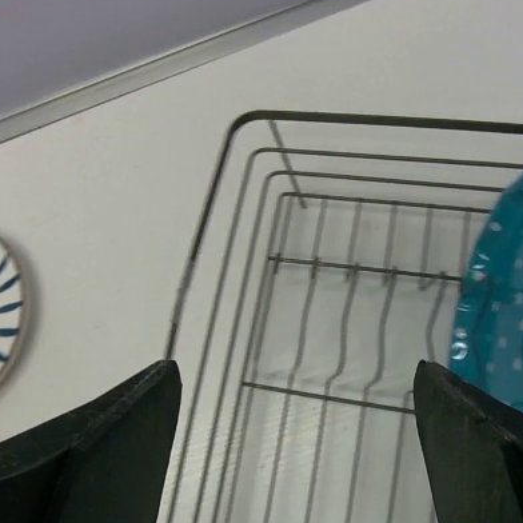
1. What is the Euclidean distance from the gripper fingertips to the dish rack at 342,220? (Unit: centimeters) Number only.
33.9
